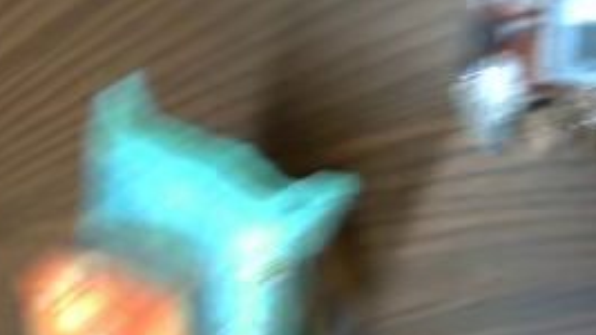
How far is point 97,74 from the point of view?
1.124 ft

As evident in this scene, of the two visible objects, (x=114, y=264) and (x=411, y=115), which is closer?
(x=114, y=264)

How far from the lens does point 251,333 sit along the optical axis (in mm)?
198

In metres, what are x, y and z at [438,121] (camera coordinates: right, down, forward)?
(0.052, -0.017, 0.280)

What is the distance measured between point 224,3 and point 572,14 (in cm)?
14.2

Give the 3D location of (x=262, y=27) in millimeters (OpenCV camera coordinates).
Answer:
(-16, -57, 301)

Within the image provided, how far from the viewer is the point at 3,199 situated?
39.0 cm

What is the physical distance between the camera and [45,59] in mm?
354

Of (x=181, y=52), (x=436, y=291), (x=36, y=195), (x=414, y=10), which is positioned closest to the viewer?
(x=414, y=10)

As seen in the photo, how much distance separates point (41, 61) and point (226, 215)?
0.207 metres

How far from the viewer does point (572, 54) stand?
222 mm

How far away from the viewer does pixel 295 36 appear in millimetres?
297

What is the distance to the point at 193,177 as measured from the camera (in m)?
0.199

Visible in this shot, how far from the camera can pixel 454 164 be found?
0.282m

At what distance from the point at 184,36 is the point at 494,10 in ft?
0.453

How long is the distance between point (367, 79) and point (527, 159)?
66mm

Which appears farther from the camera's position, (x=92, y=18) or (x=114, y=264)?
(x=92, y=18)

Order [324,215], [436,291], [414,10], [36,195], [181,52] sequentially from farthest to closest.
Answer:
[36,195] > [181,52] > [436,291] > [414,10] > [324,215]

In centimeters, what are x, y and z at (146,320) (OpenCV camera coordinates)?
(-4.1, 4.1, 19.0)

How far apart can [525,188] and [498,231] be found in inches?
0.76

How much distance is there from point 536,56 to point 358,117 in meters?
0.080

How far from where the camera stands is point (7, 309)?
0.412 metres

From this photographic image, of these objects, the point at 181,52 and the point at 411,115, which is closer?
the point at 411,115
